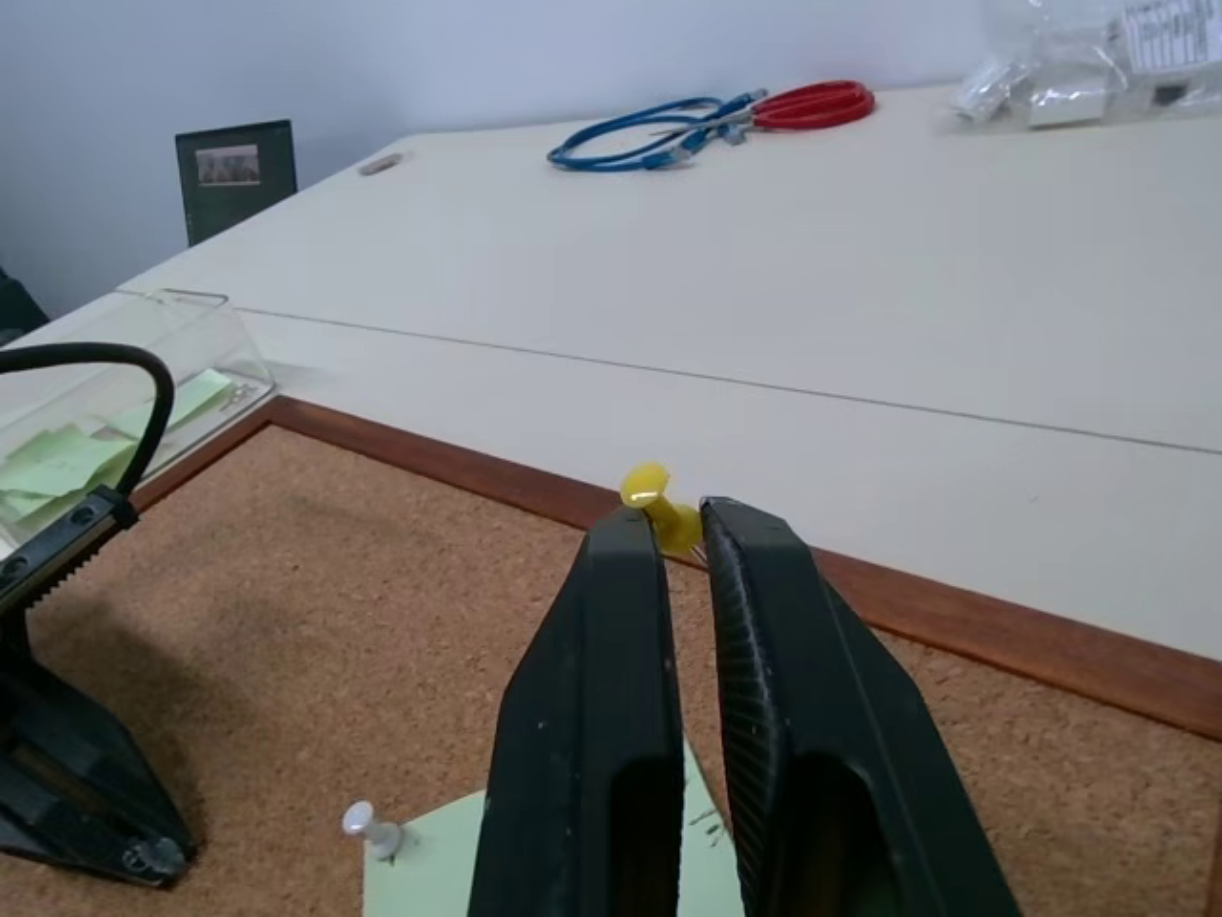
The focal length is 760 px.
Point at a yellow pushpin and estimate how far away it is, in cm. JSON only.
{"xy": [642, 491], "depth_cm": 10.8}
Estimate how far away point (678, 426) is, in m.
0.278
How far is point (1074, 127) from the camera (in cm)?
40.3
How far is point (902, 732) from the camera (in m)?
0.062
